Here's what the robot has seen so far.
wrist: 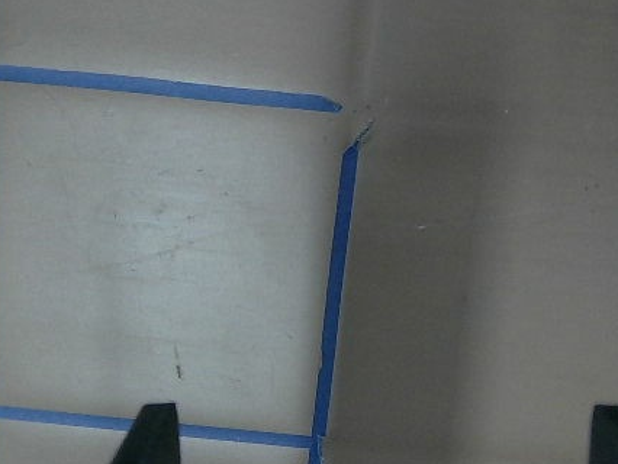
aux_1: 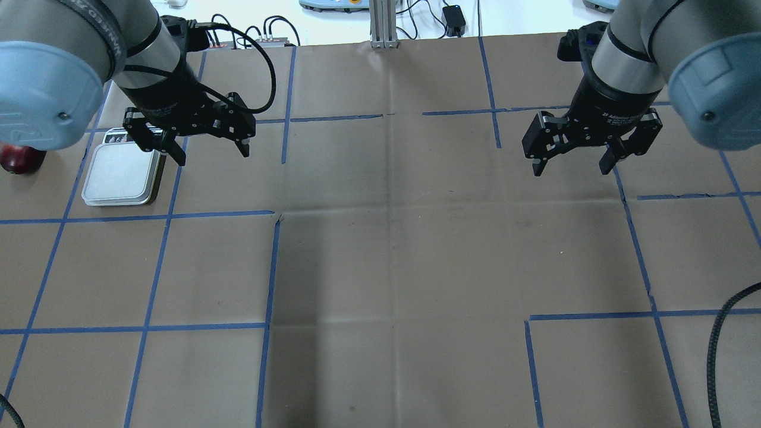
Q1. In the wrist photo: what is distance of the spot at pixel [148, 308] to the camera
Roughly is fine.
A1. 46 centimeters

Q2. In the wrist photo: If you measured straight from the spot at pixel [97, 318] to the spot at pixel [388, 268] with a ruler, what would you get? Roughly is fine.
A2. 20 centimeters

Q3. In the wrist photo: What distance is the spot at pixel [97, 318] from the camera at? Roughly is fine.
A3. 46 centimeters

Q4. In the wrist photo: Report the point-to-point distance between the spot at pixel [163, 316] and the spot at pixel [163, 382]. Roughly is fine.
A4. 5 centimeters

